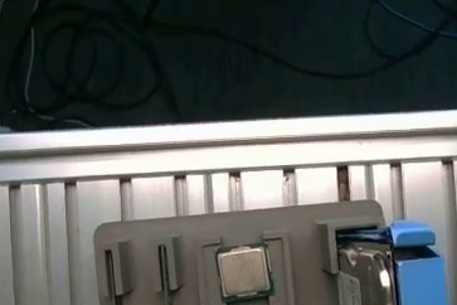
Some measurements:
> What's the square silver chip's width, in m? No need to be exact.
about 0.03 m
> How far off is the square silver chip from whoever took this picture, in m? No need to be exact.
about 0.34 m
